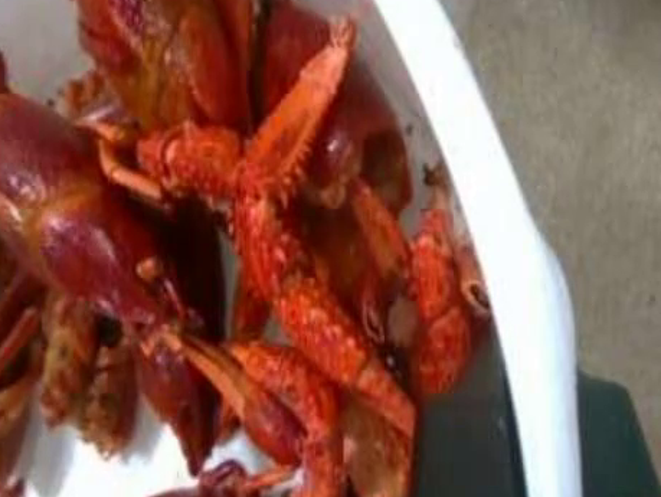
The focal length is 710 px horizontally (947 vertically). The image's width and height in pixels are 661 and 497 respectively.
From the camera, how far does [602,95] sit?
74.2 centimetres

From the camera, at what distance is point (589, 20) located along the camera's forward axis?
2.482 ft

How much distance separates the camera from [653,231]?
2.285ft

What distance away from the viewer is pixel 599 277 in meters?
0.724
